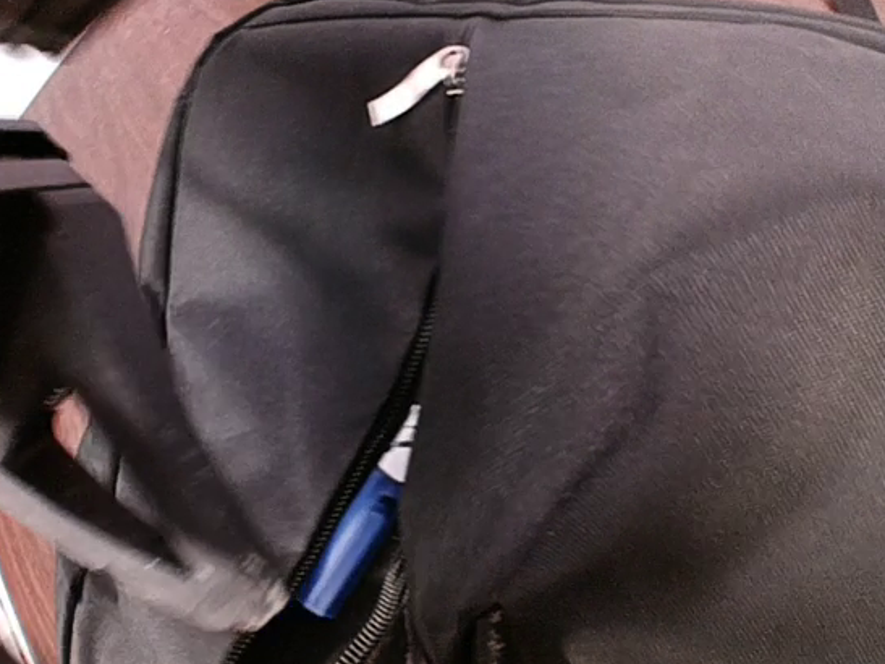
how far ahead of the gripper tips is the bag at 635,237 along its axis
Roughly is fine.
3 cm.
Relative to the TCP, is the bag at 635,237 off to the right? True or false?
True.
up or down in the picture so the gripper points at the bag at 635,237
Up.
